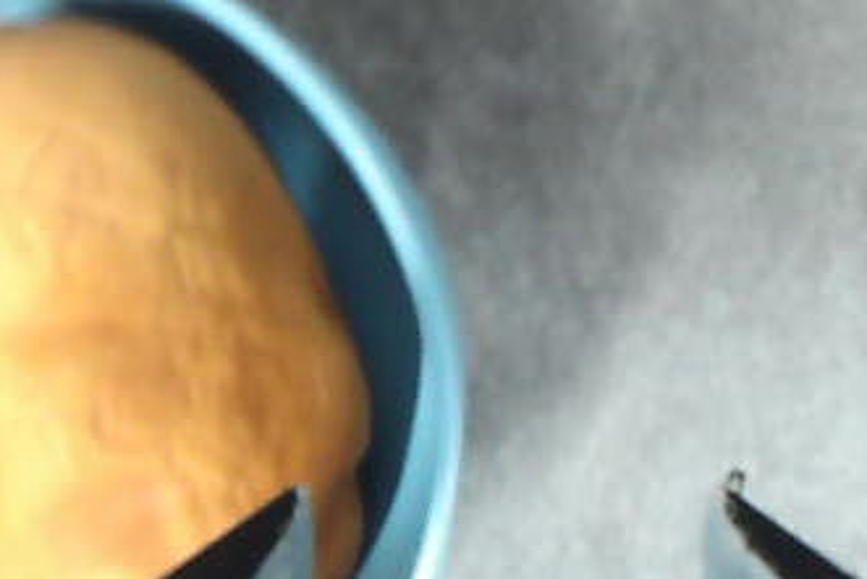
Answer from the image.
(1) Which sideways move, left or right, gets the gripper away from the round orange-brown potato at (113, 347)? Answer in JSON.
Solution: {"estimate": "right"}
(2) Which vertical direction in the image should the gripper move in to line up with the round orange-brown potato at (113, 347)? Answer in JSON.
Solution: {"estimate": "up"}
